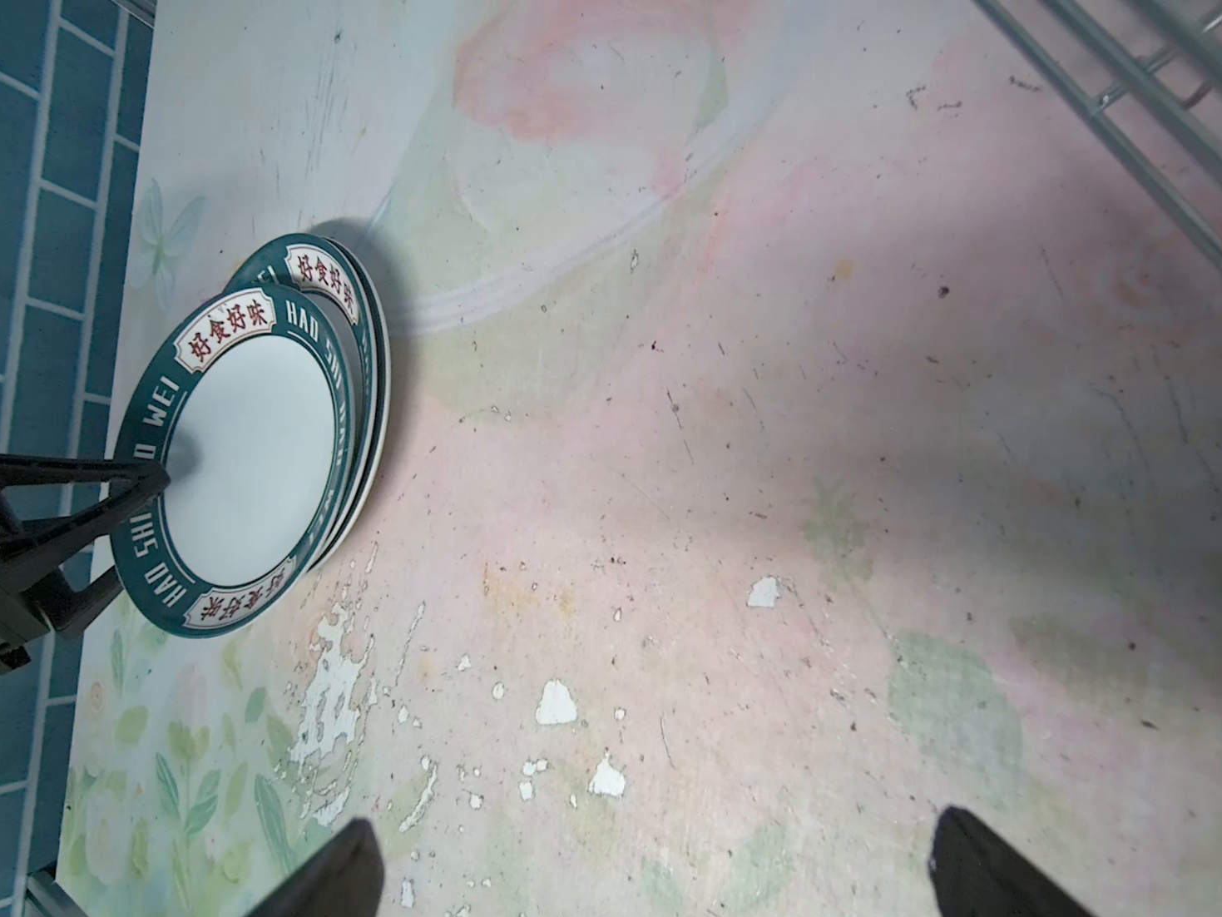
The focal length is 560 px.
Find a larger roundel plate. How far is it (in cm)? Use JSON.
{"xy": [240, 413], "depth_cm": 32.5}
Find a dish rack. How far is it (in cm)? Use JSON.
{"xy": [1205, 43], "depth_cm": 15.0}
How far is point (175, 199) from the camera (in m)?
0.43
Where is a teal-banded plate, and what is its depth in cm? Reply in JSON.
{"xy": [307, 261], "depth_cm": 30.5}
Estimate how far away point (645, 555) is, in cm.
22.0
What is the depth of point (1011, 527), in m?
0.16
